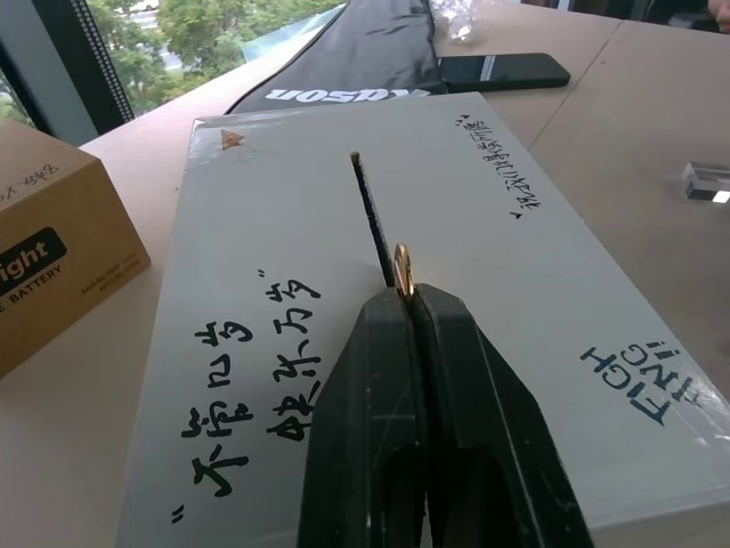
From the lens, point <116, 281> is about 29 cm away.
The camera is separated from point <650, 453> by 9 cm.
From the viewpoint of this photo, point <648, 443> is 9 cm away.
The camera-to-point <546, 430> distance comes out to 6 cm.
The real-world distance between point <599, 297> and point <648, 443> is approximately 4 cm.
